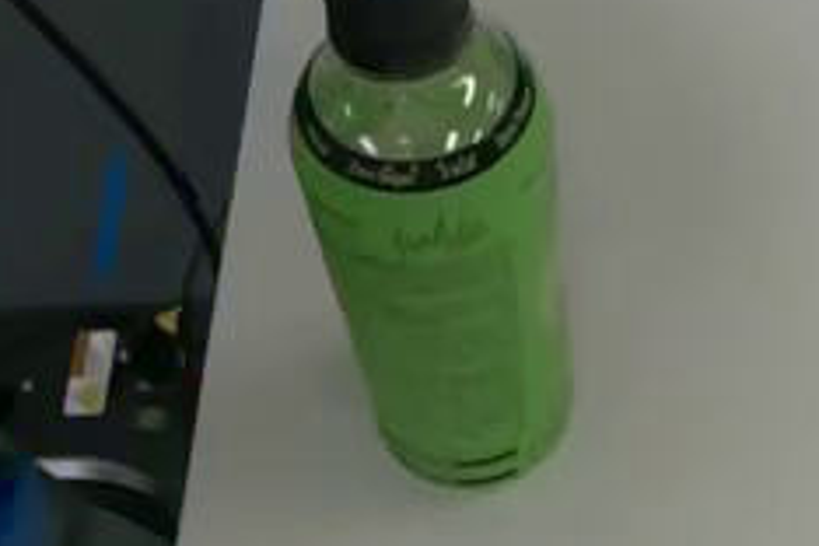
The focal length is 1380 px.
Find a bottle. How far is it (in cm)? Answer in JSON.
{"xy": [435, 229], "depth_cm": 31.3}
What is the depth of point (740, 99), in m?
0.52
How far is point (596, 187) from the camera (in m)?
0.50
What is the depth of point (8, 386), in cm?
105.0
